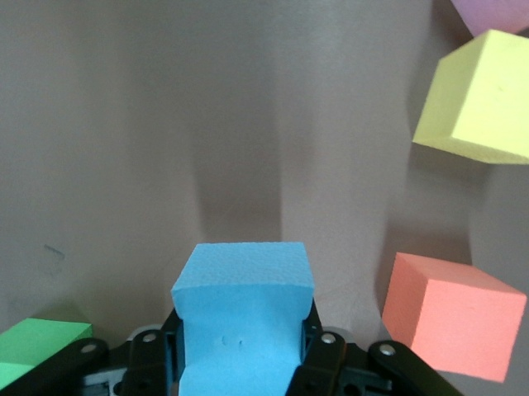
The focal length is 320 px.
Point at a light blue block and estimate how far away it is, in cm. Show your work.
Position in the image: (243, 294)
Opposite edges: (182, 319), (304, 319)
Span in pixels = 304 - 182 = 122 px
Real span: about 5.1 cm
Depth = focal length * real span / span in pixels = 320 * 5.1 / 122 = 13.4 cm
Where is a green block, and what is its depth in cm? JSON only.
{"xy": [34, 340], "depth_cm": 25.5}
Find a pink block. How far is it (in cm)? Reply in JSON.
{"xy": [456, 315], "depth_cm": 20.0}
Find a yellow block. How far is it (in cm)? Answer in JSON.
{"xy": [474, 117], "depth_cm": 18.3}
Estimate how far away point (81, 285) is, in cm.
27.9
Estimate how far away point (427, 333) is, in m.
0.203
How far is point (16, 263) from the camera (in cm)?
28.0
